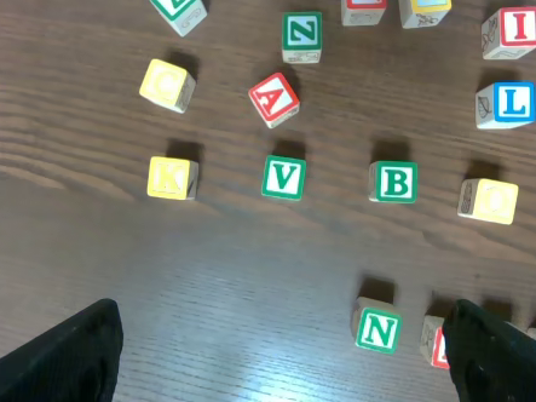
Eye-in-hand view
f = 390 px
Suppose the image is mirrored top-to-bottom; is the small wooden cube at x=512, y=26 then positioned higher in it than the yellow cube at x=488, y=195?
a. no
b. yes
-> a. no
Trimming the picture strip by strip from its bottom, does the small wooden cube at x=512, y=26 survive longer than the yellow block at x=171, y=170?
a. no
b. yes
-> b. yes
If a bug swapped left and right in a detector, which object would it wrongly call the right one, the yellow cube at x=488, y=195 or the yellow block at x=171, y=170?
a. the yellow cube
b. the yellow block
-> b. the yellow block
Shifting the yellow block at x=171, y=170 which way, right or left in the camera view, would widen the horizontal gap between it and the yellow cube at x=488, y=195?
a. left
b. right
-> a. left
